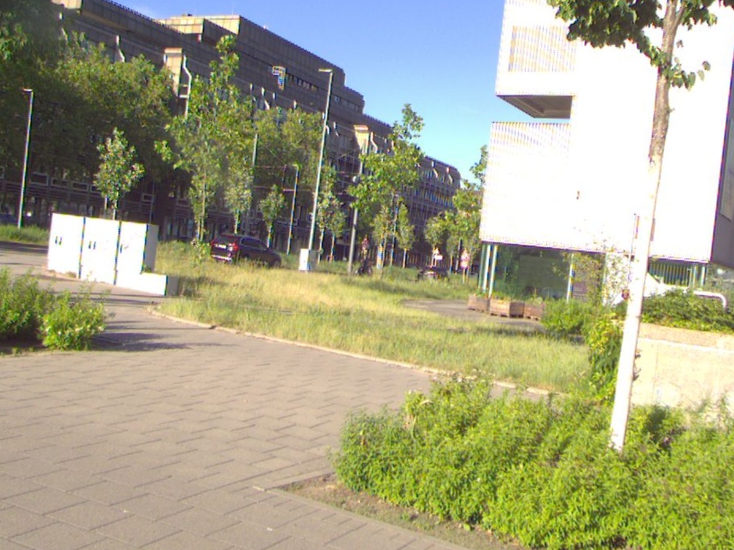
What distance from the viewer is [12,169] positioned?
68.5 m

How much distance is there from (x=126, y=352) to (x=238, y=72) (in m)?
18.9

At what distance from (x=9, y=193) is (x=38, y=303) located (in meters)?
76.1

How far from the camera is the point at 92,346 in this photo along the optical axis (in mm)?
8942

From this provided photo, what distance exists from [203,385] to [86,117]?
7124cm

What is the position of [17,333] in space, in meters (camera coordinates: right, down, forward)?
(-3.55, 0.58, 8.74)

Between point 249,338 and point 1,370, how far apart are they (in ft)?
14.1

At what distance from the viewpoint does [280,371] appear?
887cm

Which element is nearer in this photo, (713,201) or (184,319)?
(184,319)

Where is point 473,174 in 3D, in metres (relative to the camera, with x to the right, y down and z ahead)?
(6.15, -5.56, 48.27)

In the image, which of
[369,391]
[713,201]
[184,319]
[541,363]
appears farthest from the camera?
[713,201]

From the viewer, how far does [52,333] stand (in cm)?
854

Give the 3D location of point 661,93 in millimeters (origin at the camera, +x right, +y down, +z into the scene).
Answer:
(1839, -1091, 5185)

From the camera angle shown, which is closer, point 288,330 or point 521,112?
point 288,330

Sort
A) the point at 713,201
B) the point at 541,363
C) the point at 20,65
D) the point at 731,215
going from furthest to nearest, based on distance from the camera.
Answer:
1. the point at 731,215
2. the point at 713,201
3. the point at 541,363
4. the point at 20,65

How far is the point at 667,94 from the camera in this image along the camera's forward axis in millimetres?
5180

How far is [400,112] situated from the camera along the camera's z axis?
37.8 m

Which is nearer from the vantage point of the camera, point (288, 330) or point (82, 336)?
point (82, 336)

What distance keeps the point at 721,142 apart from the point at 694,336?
24898 mm

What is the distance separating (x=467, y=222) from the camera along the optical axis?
46341 mm

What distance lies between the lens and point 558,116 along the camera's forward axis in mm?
38482

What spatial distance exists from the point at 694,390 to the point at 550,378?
67.5 inches

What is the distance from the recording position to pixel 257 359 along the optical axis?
949 cm
